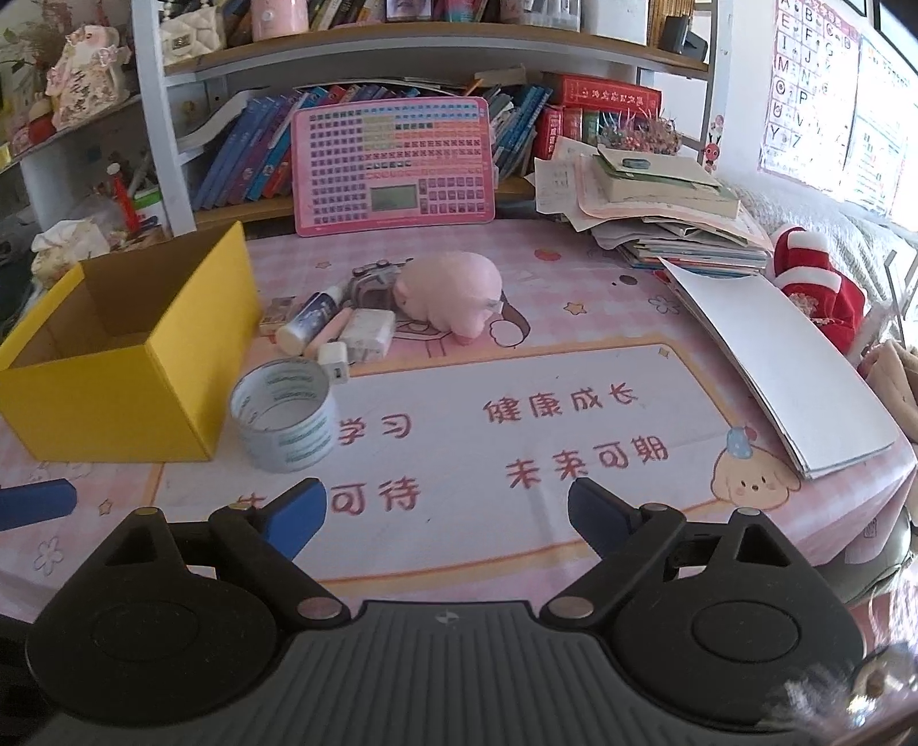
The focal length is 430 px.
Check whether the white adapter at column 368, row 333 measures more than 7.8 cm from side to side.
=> no
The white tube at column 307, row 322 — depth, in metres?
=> 0.391 m
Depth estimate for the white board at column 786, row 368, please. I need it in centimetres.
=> 35.1 cm
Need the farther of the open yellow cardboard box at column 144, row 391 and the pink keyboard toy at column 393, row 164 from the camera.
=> the pink keyboard toy
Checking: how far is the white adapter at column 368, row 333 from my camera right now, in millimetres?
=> 381 mm
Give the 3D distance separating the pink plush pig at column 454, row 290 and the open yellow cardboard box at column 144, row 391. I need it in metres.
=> 0.272 m
